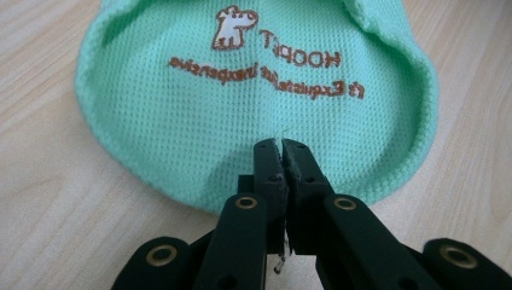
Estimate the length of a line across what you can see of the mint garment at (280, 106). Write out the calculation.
True size: about 14.1 cm
Opposite edges: (81, 106), (436, 106)
Size in pixels = 436 - 81 = 355 px
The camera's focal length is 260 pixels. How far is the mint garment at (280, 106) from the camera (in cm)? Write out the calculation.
Depth = focal length * true size / size in pixels = 260 * 14.1 / 355 = 10.3 cm
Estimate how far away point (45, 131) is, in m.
0.104
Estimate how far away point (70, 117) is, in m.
0.107
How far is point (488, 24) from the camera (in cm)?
16.5
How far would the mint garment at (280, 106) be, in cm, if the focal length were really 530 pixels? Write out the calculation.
Depth = focal length * true size / size in pixels = 530 * 14.1 / 355 = 21.1 cm
